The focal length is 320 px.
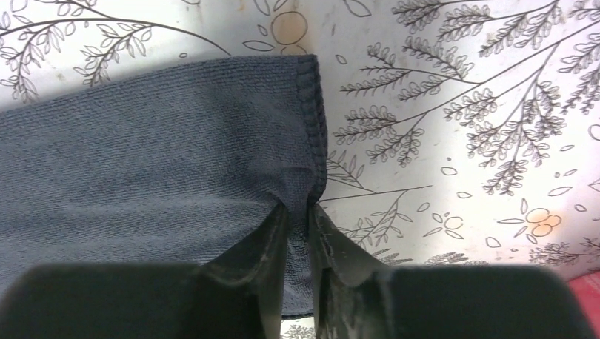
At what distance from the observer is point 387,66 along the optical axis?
0.118 metres

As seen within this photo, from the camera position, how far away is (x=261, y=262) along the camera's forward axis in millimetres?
79

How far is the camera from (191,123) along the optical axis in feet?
0.426

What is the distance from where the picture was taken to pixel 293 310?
0.594 feet

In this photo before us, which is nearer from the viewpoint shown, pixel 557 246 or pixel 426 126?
pixel 426 126

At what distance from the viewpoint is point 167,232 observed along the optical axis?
160 millimetres

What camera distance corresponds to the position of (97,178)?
14.6 cm

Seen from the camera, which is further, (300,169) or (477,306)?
(300,169)

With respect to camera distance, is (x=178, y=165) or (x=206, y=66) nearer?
(x=206, y=66)

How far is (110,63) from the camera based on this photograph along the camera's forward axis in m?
0.123

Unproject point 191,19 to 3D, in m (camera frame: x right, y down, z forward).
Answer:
(-0.039, -0.053, 0.114)

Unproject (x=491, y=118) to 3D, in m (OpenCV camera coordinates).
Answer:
(0.075, -0.020, 0.125)

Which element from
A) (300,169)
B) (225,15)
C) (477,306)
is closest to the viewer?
(477,306)

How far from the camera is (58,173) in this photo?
14.6 centimetres

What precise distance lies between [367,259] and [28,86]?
0.487ft

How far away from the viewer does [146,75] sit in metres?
0.123

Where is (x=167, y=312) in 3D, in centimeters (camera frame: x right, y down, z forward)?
(-1.3, 1.4, 3.1)

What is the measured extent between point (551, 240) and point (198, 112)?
17.3 centimetres

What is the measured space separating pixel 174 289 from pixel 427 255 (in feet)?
0.505

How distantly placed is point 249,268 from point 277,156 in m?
0.065

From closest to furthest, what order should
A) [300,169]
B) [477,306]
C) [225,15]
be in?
[477,306] → [225,15] → [300,169]

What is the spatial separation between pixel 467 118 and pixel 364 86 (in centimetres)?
4.3

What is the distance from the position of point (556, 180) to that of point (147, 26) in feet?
0.579
